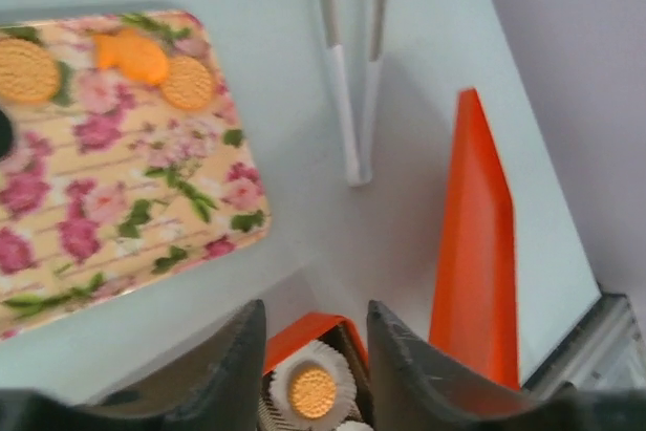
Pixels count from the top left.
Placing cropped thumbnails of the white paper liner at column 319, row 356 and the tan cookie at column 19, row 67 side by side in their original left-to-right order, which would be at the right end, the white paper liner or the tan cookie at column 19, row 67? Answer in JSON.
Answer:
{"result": "the white paper liner"}
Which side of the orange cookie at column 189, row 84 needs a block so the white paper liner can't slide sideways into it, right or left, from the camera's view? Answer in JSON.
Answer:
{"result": "right"}
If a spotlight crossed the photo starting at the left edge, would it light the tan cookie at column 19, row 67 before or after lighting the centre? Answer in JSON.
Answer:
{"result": "before"}
